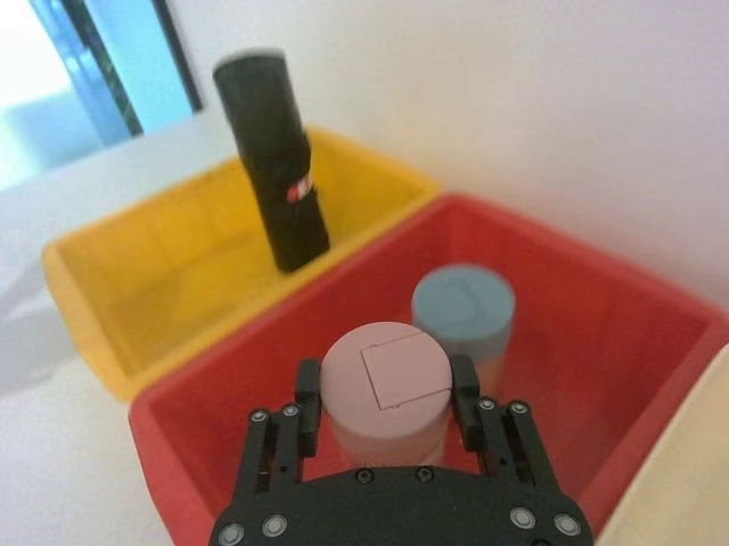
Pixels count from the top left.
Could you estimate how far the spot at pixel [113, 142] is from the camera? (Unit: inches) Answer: 86.1 inches.
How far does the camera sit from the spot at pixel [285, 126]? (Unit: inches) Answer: 11.2 inches.
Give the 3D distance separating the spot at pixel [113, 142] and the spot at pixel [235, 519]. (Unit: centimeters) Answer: 250.4 centimeters.
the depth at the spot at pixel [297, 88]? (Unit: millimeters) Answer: 530 millimeters.
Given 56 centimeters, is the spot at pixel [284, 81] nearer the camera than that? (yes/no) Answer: Yes.
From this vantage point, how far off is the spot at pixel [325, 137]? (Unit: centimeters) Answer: 39.8 centimeters.
